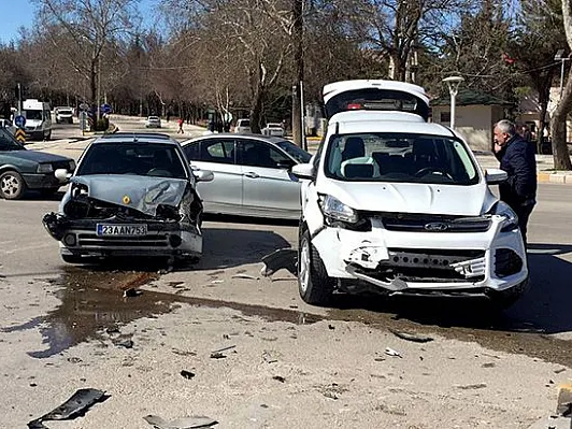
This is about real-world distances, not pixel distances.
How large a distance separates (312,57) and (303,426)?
2648 centimetres

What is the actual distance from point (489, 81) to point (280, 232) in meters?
41.3

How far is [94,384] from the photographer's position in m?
5.50

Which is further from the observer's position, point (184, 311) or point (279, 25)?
point (279, 25)

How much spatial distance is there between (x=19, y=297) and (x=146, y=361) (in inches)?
107

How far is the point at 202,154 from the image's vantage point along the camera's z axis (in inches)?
558

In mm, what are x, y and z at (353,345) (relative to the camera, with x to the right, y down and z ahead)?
(550, 1073, 6626)

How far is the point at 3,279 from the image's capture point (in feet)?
29.7

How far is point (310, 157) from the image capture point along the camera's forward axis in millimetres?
14574

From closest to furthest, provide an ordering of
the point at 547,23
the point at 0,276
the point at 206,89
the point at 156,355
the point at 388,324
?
the point at 156,355
the point at 388,324
the point at 0,276
the point at 547,23
the point at 206,89

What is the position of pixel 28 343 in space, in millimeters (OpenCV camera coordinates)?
(-2069, 1036, 6484)

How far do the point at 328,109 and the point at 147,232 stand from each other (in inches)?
226

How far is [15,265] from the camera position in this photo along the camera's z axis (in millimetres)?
9903

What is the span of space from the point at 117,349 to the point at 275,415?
1875mm

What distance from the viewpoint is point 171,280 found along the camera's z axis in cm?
916

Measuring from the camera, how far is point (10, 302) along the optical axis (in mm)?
7939

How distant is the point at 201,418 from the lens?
16.1 ft

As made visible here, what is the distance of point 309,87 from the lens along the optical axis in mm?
35447

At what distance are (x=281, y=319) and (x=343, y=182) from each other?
156cm

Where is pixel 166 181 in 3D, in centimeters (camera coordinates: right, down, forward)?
(-148, -41, 997)

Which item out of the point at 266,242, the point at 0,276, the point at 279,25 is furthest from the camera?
the point at 279,25

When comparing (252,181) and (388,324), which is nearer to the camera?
(388,324)

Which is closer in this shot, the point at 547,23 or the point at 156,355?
the point at 156,355
